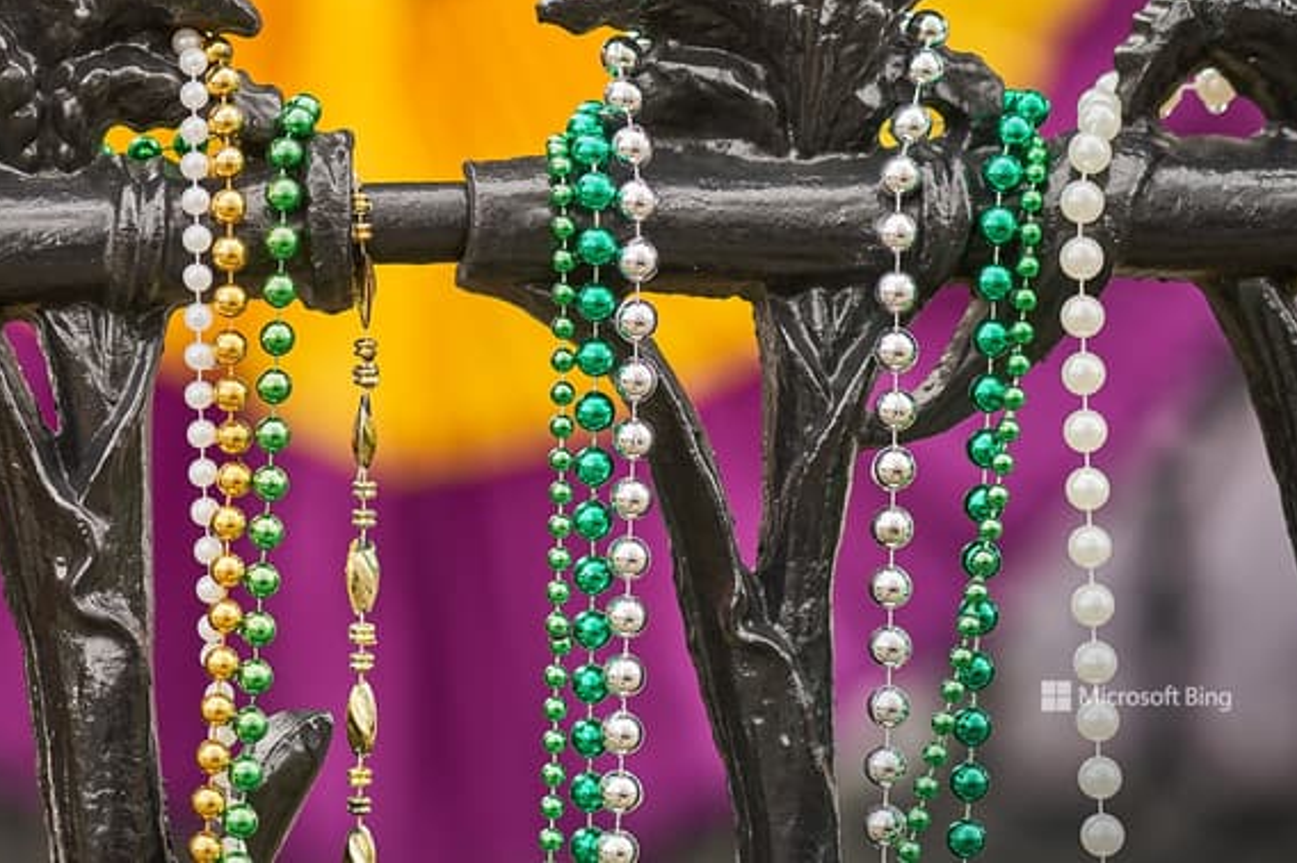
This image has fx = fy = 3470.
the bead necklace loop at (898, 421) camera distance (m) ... 0.779
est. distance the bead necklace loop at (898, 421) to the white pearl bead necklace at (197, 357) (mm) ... 158
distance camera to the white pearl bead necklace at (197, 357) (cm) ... 76.7
